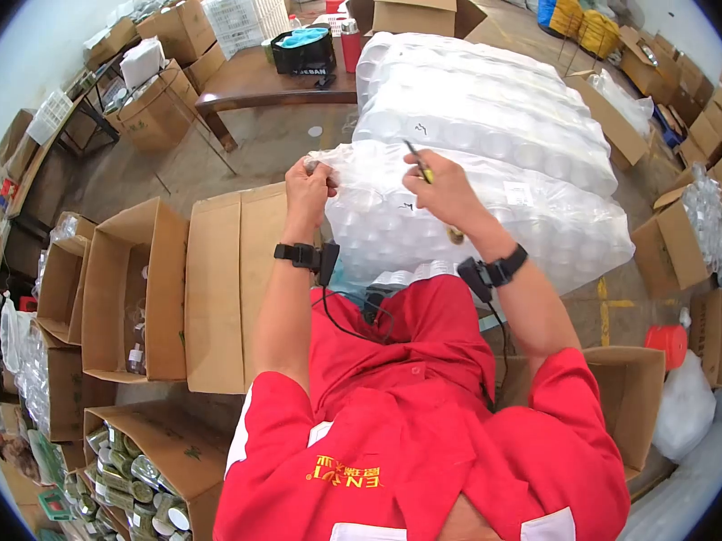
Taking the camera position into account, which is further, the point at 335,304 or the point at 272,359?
the point at 335,304

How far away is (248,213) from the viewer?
2.941 ft

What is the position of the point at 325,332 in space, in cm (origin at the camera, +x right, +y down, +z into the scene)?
(-8.3, 14.5, 63.1)

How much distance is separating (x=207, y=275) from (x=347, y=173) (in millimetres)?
633

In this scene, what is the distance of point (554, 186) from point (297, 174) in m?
0.504

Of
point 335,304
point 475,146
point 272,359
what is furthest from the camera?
point 335,304

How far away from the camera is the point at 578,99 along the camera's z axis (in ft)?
1.742

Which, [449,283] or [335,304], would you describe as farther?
[335,304]

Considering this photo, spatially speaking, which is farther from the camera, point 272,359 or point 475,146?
point 475,146

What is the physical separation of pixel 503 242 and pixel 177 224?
39.24 inches

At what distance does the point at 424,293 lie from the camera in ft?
2.304

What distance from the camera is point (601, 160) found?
0.465 meters

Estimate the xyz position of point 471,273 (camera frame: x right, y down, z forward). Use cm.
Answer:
(16.2, 0.4, 38.3)

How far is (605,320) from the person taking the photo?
982 mm

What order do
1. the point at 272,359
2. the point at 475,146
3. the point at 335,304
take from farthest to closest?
the point at 335,304 > the point at 475,146 > the point at 272,359

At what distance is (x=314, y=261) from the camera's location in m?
0.431

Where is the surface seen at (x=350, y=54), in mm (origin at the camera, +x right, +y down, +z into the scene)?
(-42, -883, 884)

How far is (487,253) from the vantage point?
0.348m

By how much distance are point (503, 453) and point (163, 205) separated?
1.057 meters

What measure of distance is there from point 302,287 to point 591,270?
0.710m

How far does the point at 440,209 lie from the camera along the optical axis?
0.358 meters

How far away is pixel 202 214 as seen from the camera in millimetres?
881

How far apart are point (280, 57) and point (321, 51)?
0.181 metres
